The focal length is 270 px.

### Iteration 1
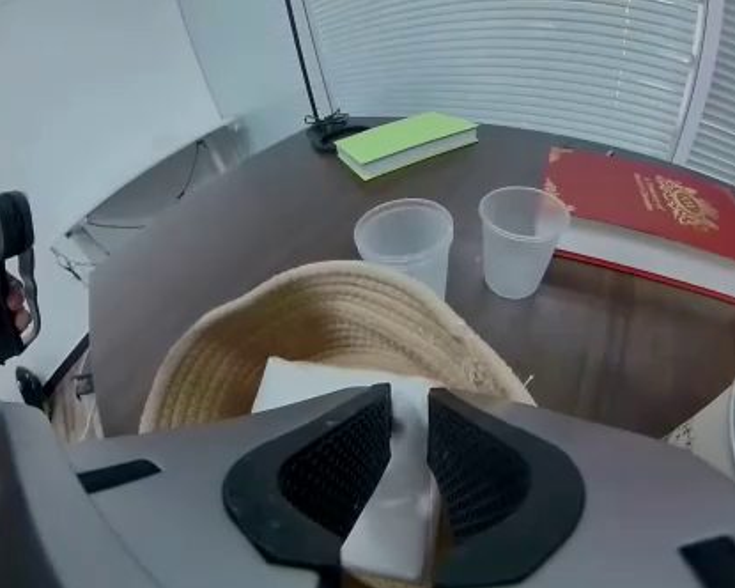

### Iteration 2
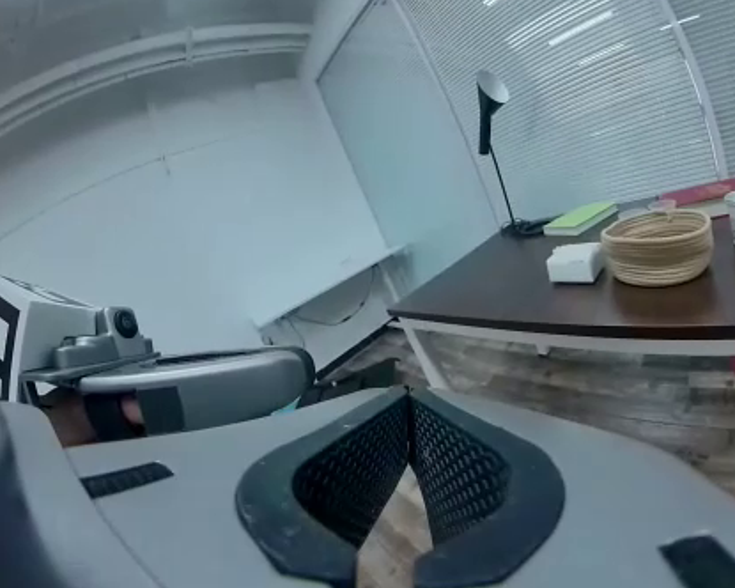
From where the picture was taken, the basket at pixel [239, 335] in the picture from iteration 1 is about 15.9 cm away.
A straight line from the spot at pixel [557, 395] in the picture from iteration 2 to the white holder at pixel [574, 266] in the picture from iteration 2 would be 89.2 cm long.
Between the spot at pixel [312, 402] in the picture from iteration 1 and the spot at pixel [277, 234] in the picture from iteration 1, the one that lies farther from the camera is the spot at pixel [277, 234] in the picture from iteration 1.
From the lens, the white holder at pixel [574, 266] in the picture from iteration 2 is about 42.9 cm away.
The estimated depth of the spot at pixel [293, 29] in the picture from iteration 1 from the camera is 41.8 cm.
